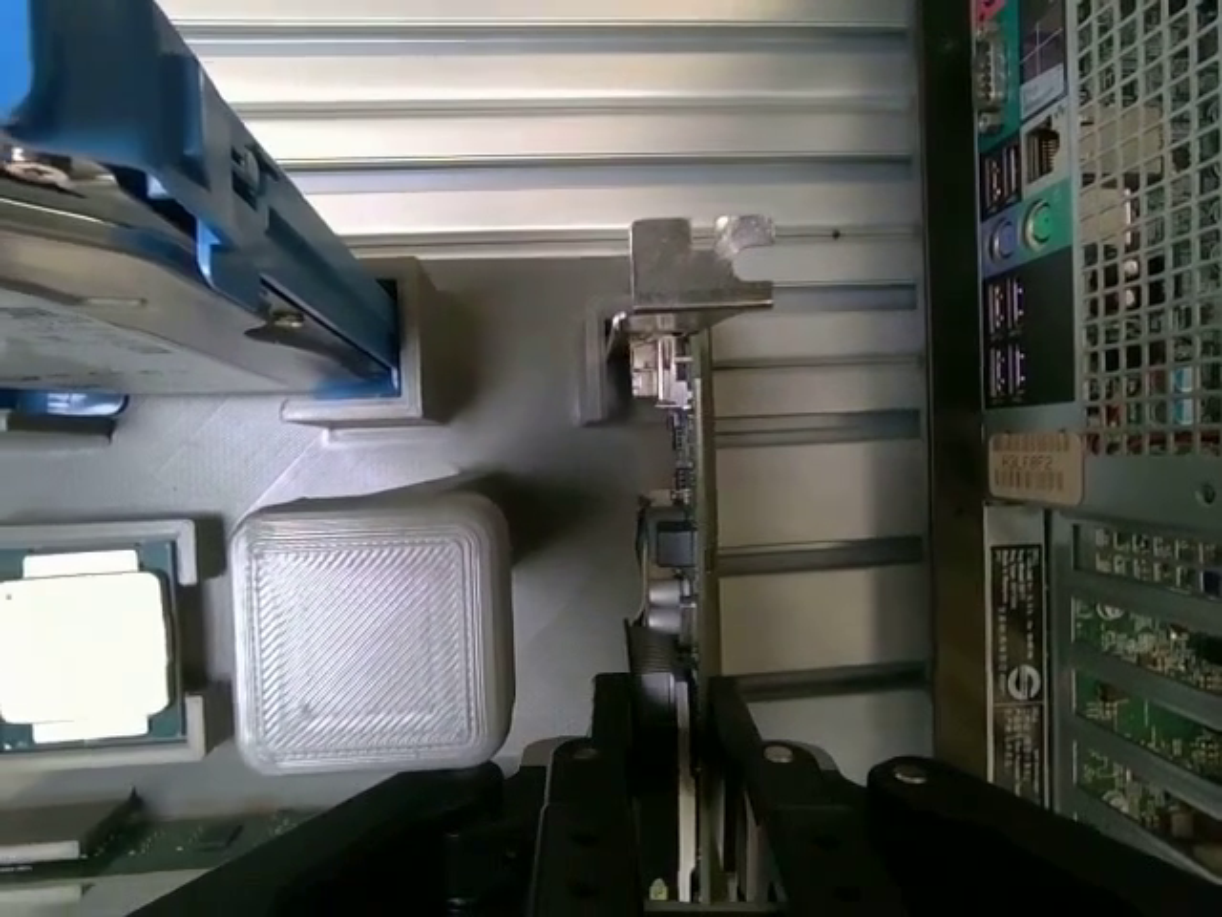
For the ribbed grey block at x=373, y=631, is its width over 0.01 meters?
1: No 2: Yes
2
